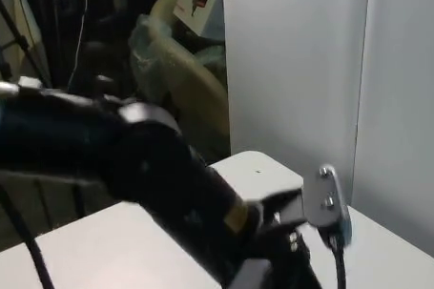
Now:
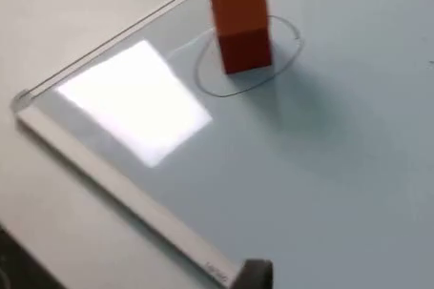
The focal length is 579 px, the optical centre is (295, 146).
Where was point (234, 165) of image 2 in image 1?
out of view
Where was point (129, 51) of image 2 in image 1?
out of view
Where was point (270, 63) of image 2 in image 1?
out of view
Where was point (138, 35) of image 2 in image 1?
out of view
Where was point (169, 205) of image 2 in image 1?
out of view
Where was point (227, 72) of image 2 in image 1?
out of view
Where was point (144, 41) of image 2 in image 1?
out of view
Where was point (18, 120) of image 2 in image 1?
out of view
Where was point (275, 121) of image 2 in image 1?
out of view
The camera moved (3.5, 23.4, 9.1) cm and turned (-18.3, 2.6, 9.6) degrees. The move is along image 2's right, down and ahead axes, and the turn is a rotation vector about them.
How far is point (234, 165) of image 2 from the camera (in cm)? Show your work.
In image 1: out of view, so can't triangulate
Depth ≈ 49.3 cm
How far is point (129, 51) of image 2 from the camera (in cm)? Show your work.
In image 1: out of view, so can't triangulate
Depth ≈ 61.1 cm
